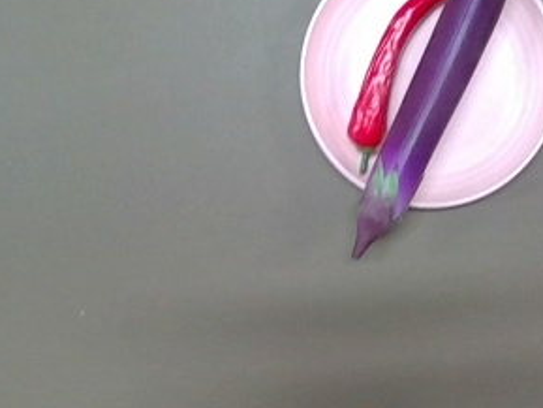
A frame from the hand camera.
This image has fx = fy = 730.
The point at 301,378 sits 60.9 cm from the camera.
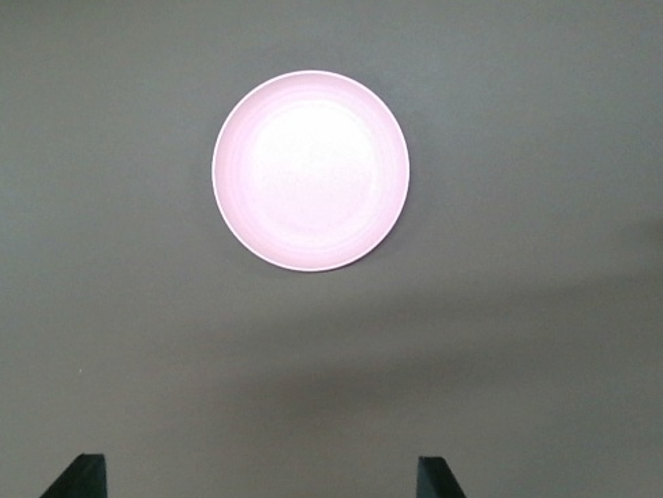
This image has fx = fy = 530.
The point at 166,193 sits 55.5 cm from the camera.
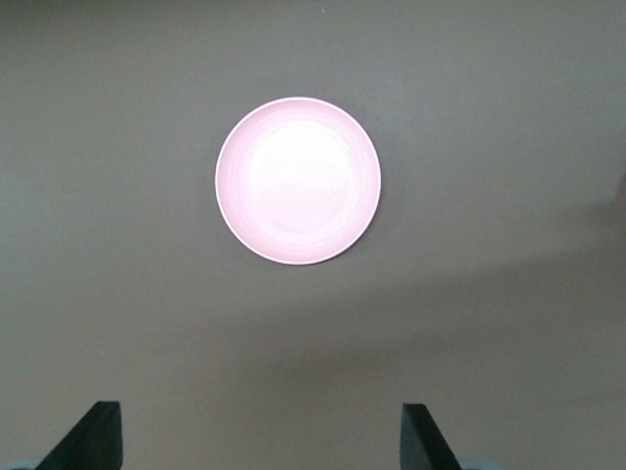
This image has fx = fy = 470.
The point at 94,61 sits 58.6 cm from the camera.
